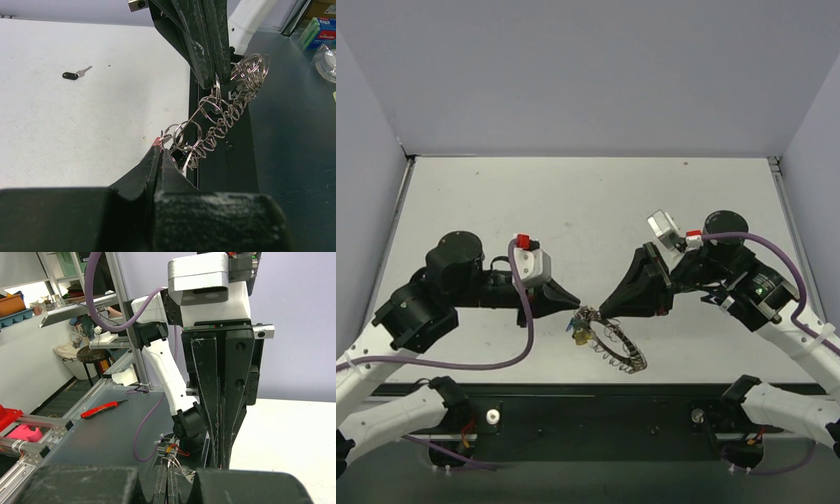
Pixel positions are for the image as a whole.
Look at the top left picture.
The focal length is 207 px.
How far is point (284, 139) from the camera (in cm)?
51.5
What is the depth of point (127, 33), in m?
0.685
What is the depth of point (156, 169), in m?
0.101
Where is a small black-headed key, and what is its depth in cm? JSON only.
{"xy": [73, 75], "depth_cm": 59.2}
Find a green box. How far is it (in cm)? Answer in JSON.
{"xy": [320, 31], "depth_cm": 60.1}
